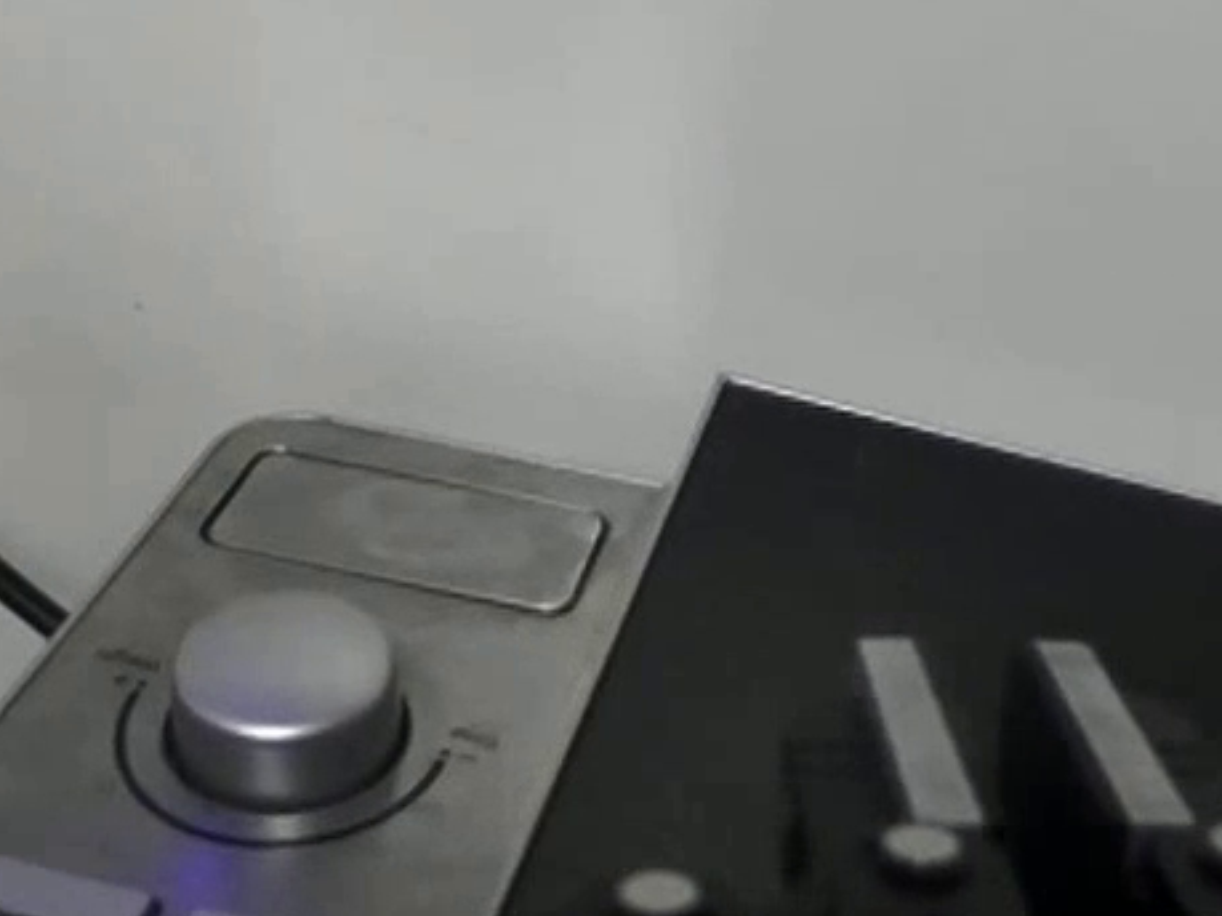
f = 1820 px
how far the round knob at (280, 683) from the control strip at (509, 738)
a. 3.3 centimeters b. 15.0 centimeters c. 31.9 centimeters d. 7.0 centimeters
a
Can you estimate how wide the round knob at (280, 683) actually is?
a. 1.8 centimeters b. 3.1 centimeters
b
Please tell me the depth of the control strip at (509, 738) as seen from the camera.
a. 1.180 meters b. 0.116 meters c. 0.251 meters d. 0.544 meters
c
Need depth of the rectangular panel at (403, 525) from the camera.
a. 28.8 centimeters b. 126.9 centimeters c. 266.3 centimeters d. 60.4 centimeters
a
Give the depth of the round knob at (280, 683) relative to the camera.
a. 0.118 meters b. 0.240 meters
b
